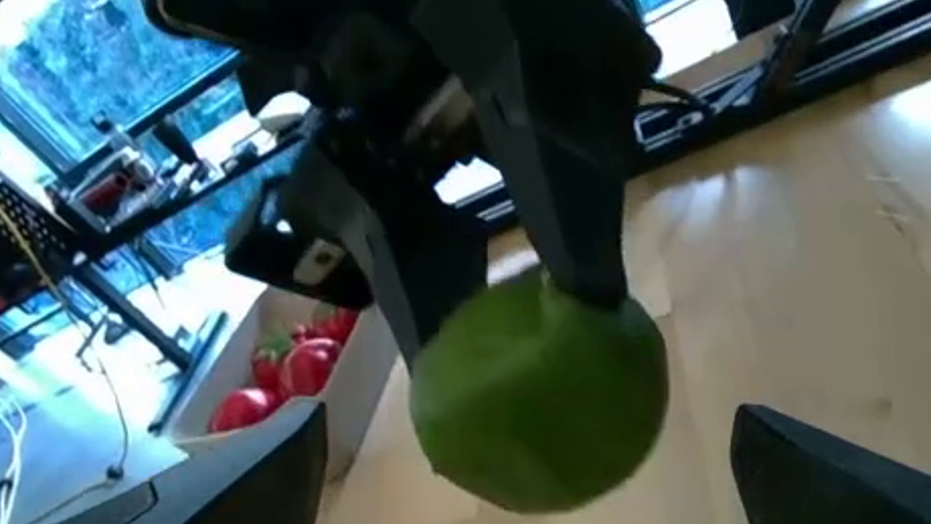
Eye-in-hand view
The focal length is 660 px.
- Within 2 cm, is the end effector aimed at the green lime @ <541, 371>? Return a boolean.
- true
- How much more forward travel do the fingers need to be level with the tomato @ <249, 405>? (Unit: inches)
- about 14.1 in
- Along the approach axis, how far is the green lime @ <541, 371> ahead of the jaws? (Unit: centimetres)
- about 0.5 cm
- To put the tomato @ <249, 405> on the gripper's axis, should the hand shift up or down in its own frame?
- down
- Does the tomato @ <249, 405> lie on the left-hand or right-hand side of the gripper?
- left
